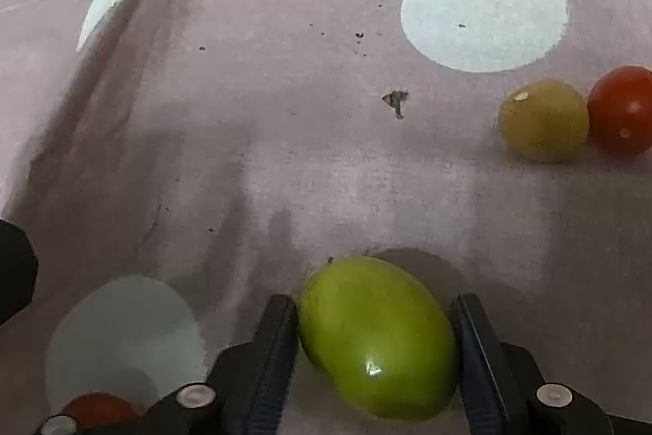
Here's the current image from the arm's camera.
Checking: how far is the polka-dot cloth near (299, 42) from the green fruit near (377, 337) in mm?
131
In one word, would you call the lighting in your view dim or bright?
Dim
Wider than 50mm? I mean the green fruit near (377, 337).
no
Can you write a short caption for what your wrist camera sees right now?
A robot gripper closes around a smooth green fruit above a spotted cloth, with smaller round fruits nearby.
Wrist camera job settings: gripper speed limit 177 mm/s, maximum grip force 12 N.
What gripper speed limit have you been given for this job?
The gripper speed limit for this job is 177 mm/s.
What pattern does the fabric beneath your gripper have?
Large pale polka dots
